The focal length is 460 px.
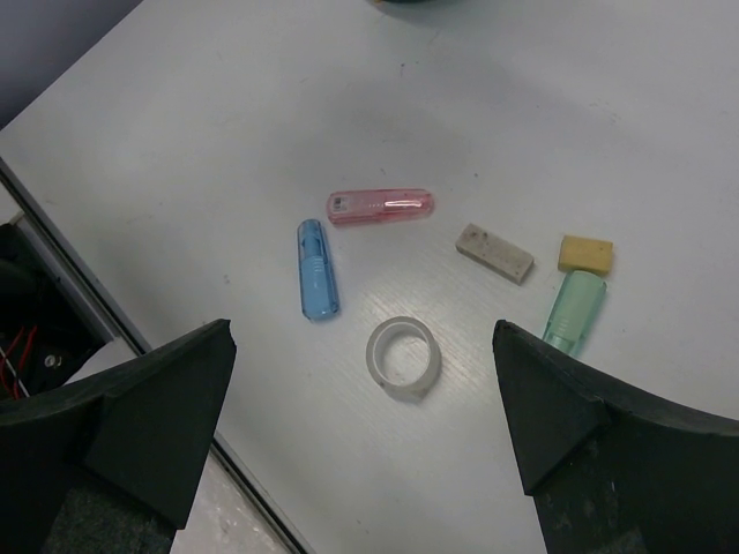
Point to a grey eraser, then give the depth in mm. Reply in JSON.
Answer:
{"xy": [495, 253], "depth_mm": 325}

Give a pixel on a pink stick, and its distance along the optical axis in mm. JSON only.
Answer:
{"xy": [381, 207], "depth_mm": 358}

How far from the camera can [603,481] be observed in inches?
2.97

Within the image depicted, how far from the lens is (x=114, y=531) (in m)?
0.085

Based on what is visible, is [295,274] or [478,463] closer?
[478,463]

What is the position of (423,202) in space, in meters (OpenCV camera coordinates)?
(0.034, -0.056, 0.355)

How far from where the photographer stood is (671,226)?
31.1 centimetres

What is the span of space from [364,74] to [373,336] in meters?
0.260

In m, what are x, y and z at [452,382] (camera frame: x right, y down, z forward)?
(0.049, 0.074, 0.307)

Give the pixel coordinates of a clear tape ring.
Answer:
[403,357]

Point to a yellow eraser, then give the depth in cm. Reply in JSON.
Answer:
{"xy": [586, 253], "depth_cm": 30.6}

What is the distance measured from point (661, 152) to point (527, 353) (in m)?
0.297

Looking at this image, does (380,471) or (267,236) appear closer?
(380,471)

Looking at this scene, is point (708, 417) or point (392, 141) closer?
point (708, 417)

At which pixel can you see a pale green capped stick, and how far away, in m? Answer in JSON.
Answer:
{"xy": [574, 309], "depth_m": 0.295}

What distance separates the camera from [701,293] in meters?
0.291

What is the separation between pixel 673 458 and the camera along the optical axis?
0.187 ft

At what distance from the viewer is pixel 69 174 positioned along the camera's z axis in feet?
1.556

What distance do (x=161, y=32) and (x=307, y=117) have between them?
25.5 cm

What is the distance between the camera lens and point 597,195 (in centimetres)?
33.1

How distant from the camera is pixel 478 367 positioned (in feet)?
1.006

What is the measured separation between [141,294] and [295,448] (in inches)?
7.83

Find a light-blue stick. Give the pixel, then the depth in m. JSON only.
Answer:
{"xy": [314, 269], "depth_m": 0.349}
